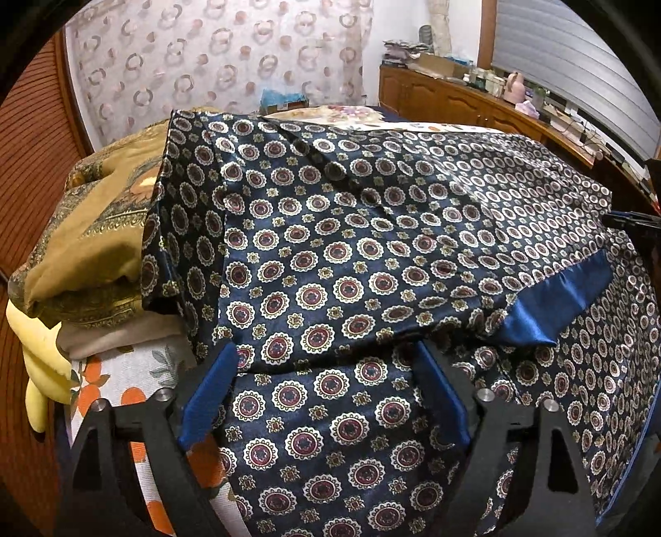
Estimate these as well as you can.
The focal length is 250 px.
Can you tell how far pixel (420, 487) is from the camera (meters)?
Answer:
0.08
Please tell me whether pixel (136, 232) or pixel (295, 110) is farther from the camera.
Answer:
pixel (295, 110)
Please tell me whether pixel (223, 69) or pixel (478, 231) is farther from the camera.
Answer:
pixel (223, 69)
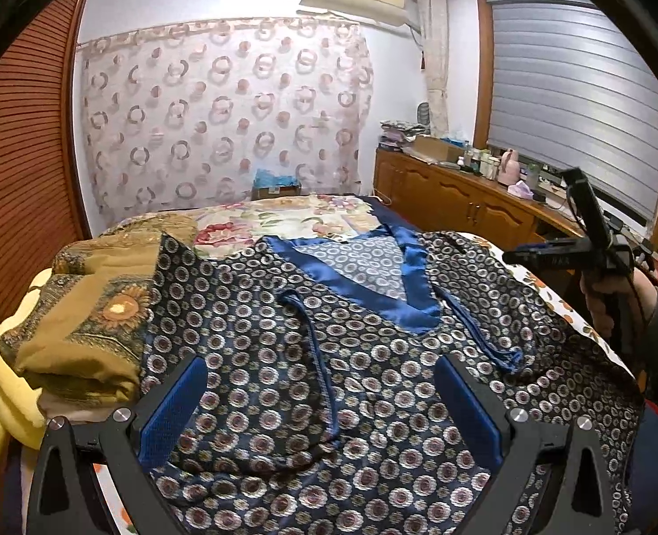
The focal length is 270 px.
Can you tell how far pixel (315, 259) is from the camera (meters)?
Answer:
0.36
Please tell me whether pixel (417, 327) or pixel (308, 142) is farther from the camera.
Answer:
pixel (308, 142)
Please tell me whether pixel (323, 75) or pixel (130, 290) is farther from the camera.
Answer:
pixel (323, 75)
